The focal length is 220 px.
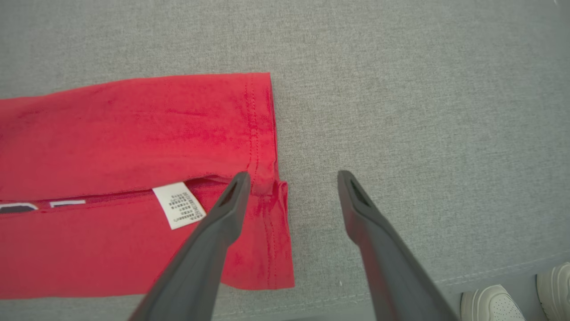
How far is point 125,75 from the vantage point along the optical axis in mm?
170

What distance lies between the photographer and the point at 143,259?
0.472 feet

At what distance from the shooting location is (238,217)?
0.279ft

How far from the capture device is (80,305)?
0.157 metres

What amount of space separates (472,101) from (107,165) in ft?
0.901

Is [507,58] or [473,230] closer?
[473,230]

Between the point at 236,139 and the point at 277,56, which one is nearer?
the point at 236,139

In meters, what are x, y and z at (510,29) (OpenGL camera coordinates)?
(0.211, 0.120, -0.191)

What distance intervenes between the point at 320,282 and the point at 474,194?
0.438 ft

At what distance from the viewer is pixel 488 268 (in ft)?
0.531

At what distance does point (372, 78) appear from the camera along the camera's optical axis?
173mm

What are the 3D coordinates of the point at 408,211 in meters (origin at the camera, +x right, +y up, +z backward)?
(0.092, -0.039, -0.161)

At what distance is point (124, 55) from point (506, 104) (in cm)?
31.5

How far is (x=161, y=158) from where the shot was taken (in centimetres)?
14.3

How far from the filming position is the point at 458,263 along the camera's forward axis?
0.161 meters

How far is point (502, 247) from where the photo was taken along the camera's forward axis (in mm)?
162

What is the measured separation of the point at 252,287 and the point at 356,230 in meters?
0.097

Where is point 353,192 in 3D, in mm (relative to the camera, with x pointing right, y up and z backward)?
(29, -14, -91)

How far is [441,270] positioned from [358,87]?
15.2 cm

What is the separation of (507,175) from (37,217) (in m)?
0.349
